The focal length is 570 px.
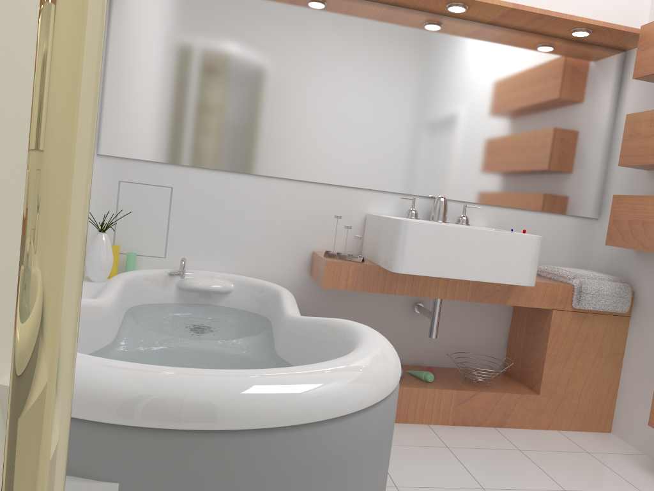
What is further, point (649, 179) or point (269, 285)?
point (649, 179)

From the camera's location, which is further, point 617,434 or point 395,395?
point 617,434

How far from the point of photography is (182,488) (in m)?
0.90

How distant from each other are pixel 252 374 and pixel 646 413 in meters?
2.32

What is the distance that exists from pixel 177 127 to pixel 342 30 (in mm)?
901

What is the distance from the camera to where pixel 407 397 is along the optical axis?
257 cm

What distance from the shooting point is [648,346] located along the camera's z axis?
2.61m

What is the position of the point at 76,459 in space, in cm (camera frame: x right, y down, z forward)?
(-39, 34, 89)

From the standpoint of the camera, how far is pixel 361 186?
279 cm

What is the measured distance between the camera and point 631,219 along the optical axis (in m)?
2.57

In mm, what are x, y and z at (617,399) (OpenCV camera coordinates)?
(1422, 751, 2768)

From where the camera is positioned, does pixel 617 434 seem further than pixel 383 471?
Yes

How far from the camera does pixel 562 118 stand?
295 cm

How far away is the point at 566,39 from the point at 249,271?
199cm

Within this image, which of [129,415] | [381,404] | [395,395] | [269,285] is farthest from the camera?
[269,285]

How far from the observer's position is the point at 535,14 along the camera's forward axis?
2.61 meters

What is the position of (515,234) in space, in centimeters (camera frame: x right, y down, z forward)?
(79, -5, 238)

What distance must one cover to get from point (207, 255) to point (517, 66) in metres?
1.81

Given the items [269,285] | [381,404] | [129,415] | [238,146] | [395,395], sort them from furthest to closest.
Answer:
[238,146] → [269,285] → [395,395] → [381,404] → [129,415]

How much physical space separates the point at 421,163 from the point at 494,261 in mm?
701

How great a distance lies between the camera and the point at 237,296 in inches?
101

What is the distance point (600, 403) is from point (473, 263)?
1.08 meters

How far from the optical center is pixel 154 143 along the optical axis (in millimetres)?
2590
